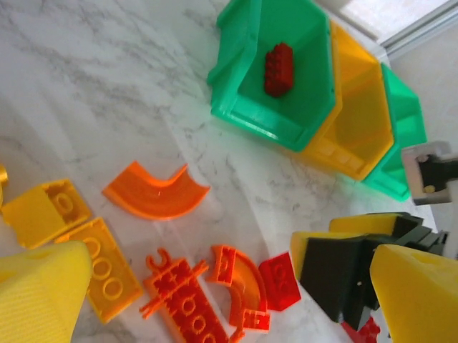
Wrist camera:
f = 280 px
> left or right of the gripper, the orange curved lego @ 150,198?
That's left.
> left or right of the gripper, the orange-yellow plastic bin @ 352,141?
That's right.
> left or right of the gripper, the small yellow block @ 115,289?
That's left.
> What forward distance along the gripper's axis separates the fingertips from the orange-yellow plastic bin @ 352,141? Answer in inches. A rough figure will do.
That'd be 12 inches.
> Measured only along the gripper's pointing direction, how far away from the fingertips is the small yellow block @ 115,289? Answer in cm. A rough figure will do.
The small yellow block @ 115,289 is 6 centimeters ahead.
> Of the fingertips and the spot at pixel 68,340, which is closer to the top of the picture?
The fingertips are closer to the top edge than the spot at pixel 68,340.
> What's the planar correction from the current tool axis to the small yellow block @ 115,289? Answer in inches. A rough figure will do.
Go 3 inches left and 4 inches down.
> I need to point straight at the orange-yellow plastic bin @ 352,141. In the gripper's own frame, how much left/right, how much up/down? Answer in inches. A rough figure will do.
Move 7 inches right and 4 inches down.
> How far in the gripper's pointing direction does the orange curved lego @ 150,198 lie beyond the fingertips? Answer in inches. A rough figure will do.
It's 4 inches.
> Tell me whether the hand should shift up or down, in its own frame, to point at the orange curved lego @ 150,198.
Move the gripper down.
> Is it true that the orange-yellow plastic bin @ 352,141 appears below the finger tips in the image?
No.
